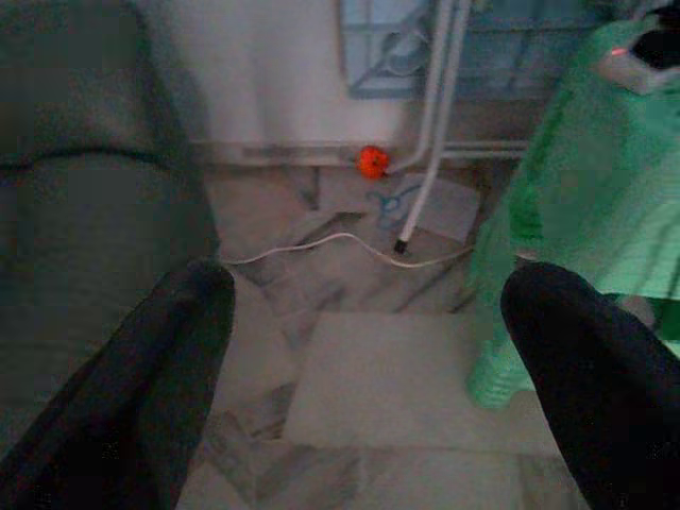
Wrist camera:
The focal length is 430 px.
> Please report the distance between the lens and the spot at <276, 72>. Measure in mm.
1051mm
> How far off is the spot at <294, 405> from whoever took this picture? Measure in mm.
867mm
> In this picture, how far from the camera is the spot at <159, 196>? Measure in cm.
64.7cm
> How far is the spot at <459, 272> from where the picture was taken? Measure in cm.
101.9cm
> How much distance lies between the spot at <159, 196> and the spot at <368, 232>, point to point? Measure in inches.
22.4in
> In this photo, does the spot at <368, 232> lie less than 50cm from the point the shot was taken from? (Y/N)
N
